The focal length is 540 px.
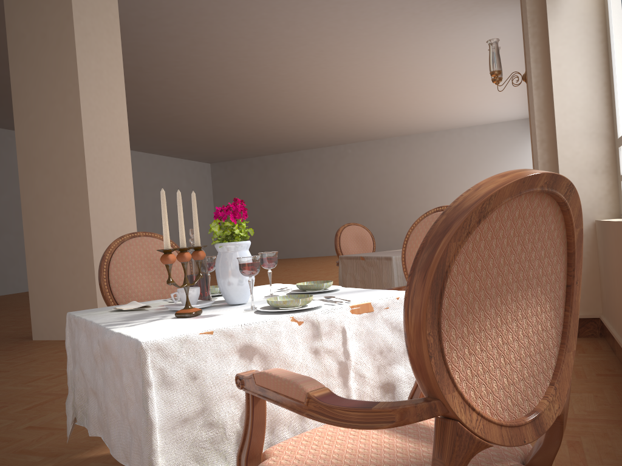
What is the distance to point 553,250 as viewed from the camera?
2.88ft

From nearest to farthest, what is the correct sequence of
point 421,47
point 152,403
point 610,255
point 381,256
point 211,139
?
point 152,403 → point 610,255 → point 381,256 → point 421,47 → point 211,139

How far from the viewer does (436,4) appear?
304 inches

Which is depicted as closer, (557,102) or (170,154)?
(557,102)

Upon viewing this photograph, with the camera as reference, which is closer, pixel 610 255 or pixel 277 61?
pixel 610 255

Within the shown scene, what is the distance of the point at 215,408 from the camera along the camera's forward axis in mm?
1119

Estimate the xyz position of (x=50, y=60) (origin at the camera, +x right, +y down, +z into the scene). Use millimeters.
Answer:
(-2570, -1761, 5305)

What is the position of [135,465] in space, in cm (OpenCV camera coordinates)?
(-37, 47, 113)

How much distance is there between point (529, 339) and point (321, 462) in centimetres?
44

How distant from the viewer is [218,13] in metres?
7.42

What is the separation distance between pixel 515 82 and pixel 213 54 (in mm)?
7282

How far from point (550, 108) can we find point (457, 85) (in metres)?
9.08

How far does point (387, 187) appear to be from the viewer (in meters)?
19.0

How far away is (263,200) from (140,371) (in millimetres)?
19858

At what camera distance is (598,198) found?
3.63m

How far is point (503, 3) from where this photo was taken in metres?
7.89

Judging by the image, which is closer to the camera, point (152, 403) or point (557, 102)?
point (152, 403)

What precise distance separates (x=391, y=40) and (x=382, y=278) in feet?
21.9

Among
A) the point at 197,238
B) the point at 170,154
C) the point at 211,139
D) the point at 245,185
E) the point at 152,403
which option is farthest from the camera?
the point at 245,185

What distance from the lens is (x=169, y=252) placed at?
50.6 inches

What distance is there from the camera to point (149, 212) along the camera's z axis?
17912mm

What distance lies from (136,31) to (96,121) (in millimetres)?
3105

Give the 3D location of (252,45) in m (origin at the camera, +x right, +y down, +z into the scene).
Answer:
(-0.95, -3.16, 8.76)
